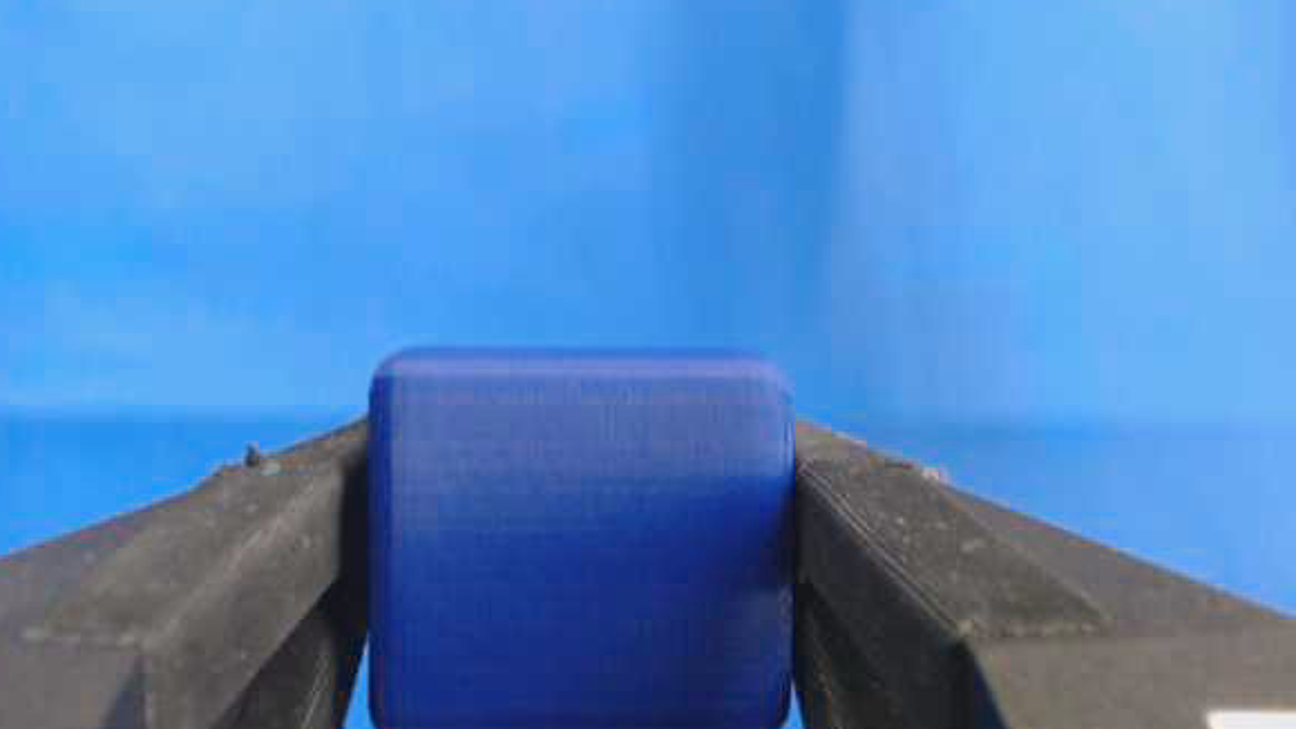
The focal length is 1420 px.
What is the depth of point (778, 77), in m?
0.45
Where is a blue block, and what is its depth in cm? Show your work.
Pixel: (584, 560)
Opposite edges: (372, 548), (789, 548)
Apparent span = 789 - 372 = 417 px
Physical span ≈ 4.2 cm
Depth = focal length * physical span / apparent span = 1420 * 4.2 / 417 = 14.3 cm
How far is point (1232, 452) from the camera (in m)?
0.42
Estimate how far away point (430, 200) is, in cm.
43.0
